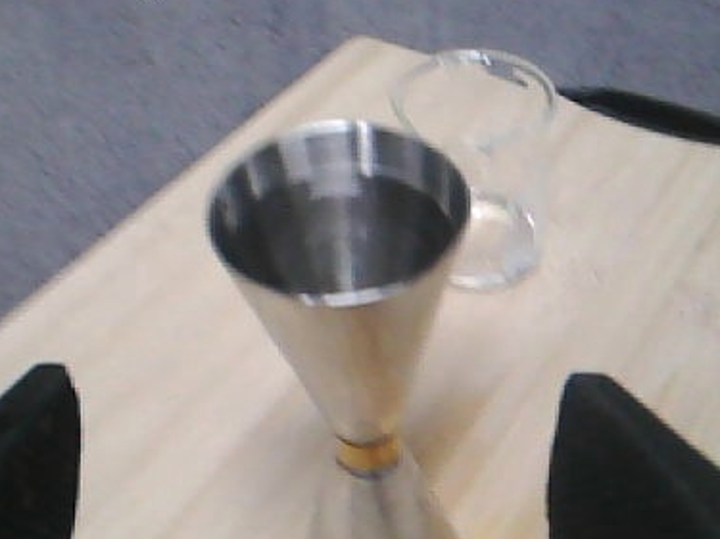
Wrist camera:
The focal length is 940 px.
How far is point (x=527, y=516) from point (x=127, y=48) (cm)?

About 33 cm.

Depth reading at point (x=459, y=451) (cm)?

About 27 cm.

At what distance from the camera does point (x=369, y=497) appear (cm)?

About 23 cm.

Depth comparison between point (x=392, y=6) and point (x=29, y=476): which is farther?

Point (x=392, y=6).

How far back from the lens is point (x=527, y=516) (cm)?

About 25 cm.

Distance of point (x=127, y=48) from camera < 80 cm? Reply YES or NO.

YES.

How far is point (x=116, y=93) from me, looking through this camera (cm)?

About 45 cm.

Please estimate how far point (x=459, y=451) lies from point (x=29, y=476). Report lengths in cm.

About 18 cm.

